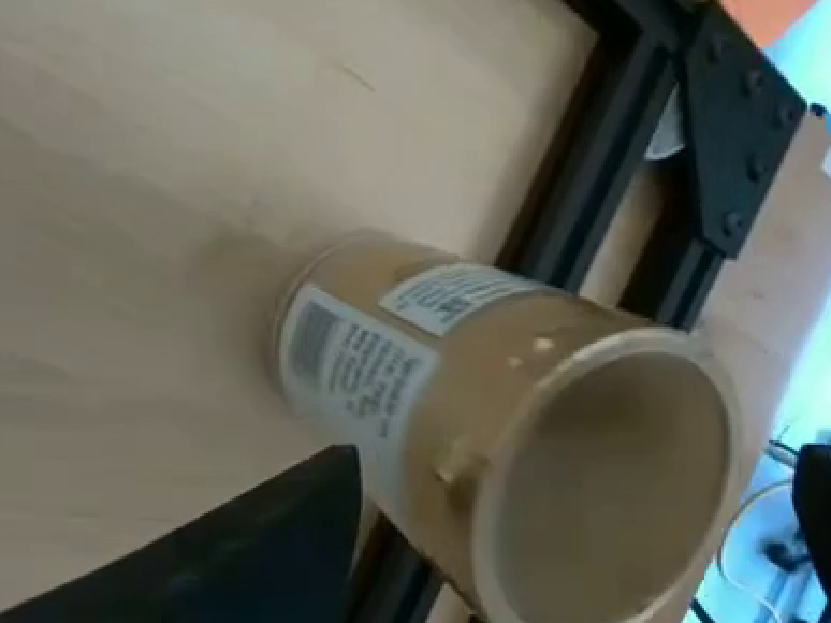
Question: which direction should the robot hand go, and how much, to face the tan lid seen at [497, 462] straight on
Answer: left: 13 millimetres, then up: 8 millimetres

